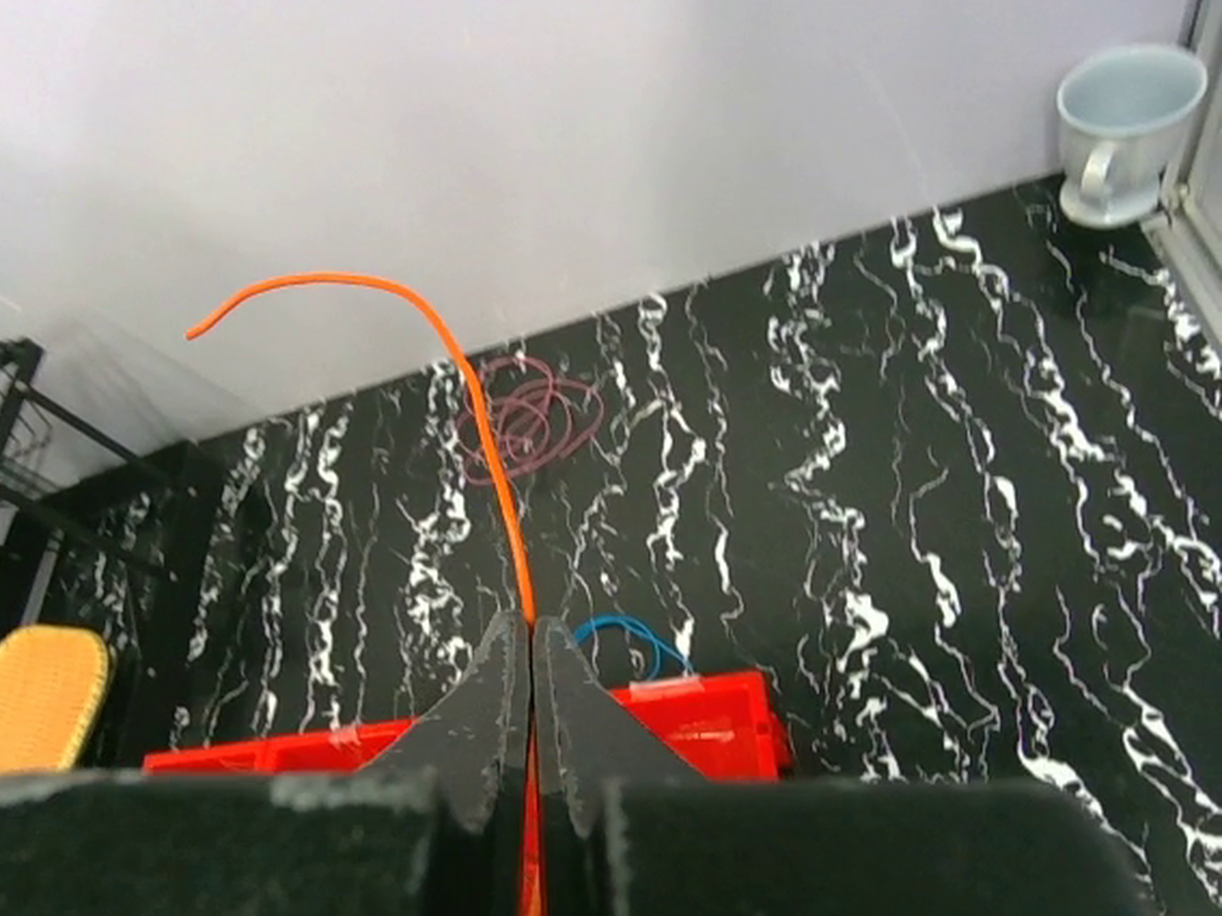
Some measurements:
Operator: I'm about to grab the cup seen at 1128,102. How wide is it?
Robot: 8.7 cm.
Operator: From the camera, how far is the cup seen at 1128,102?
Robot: 58.8 cm.
